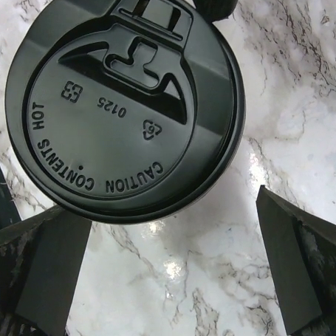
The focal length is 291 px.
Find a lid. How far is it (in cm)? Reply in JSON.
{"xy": [125, 103], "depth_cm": 9.8}
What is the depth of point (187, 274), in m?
0.228
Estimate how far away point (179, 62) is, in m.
0.099
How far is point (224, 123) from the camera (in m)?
0.099
